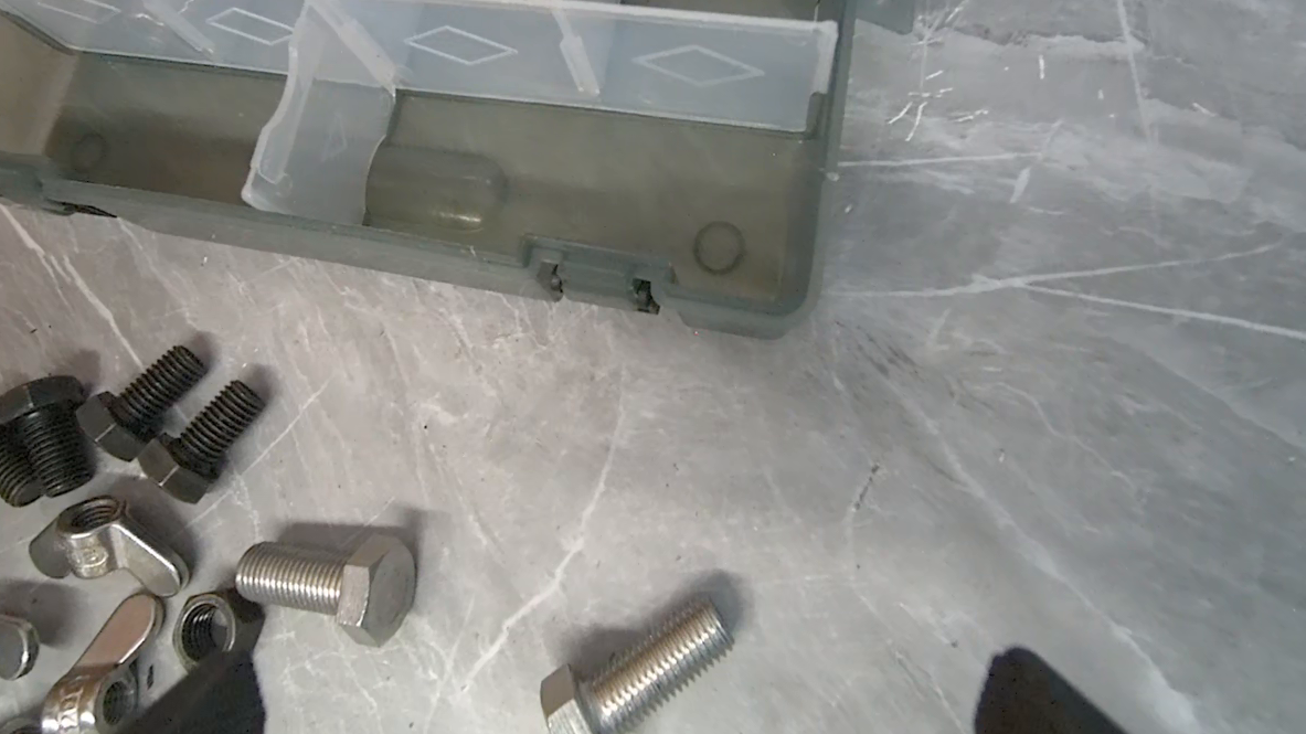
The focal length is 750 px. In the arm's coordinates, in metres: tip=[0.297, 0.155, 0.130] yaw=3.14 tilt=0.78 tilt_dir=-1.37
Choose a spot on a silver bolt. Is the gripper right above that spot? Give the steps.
Silver bolt: pixel (637, 683)
Spot straight below the gripper: (695, 589)
Gap right in the image ≈ -0.014 m
Gap up in the image ≈ -0.020 m
Image right, in the arm's axes = (cos(yaw), sin(yaw)) = (cos(3.14), sin(3.14)) = (-1.000, 0.002)
Image up, in the arm's axes = (-sin(yaw), cos(yaw)) = (-0.002, -1.000)
Move = gap right · image right + gap up · image up = -0.014 · (-1.000, 0.002) + (-0.020) · (-0.002, -1.000) = (0.014, 0.020) m
Target = tip + move = (0.297, 0.155) + (0.014, 0.020) = (0.311, 0.175) m
Distance to move = √(0.014² + 0.020²) = 0.024 m
Lined up (within 0.02 m)? 0.024 ≥ 0.02, so no
